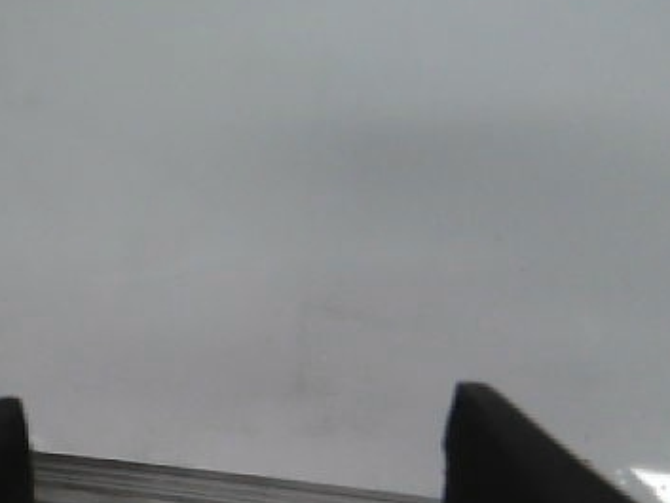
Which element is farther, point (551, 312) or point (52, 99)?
point (52, 99)

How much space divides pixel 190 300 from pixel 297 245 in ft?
0.141

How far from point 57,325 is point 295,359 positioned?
9.1 cm

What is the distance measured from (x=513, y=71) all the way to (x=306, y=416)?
133 mm

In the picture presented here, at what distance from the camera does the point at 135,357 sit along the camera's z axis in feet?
1.079

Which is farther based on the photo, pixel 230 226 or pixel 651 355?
pixel 230 226

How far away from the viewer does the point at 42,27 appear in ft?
1.140

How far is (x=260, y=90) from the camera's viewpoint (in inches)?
12.88

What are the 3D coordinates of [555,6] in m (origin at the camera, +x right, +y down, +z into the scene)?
(0.071, -0.080, 0.309)

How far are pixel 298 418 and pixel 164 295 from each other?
6.4cm

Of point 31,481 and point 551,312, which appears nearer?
point 31,481

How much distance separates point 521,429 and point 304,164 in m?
0.226

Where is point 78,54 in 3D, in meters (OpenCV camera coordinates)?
(-0.097, -0.075, 0.343)

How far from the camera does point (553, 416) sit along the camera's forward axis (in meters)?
0.299

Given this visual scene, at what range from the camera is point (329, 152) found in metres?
0.320

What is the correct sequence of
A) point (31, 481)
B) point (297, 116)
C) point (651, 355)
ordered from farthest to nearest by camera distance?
point (297, 116), point (651, 355), point (31, 481)

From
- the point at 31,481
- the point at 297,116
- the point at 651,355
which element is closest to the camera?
the point at 31,481

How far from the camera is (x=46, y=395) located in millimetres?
335

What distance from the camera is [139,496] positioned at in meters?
0.321

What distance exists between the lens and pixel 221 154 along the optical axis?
32.8cm

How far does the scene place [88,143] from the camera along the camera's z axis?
0.339 metres

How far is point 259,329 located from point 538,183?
0.342 ft

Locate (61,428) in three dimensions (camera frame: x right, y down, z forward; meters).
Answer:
(-0.099, 0.064, 0.333)
